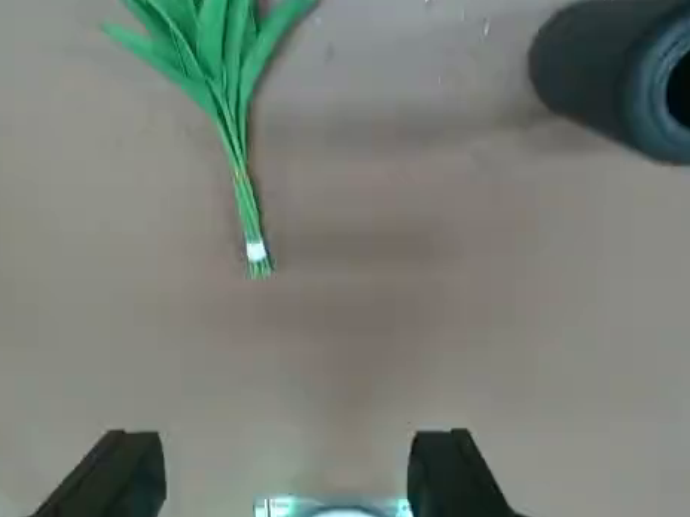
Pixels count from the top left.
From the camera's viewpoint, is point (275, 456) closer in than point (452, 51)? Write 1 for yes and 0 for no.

0

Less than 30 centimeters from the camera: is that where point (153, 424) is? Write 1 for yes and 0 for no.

0

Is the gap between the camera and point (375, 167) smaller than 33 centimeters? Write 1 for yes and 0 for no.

0

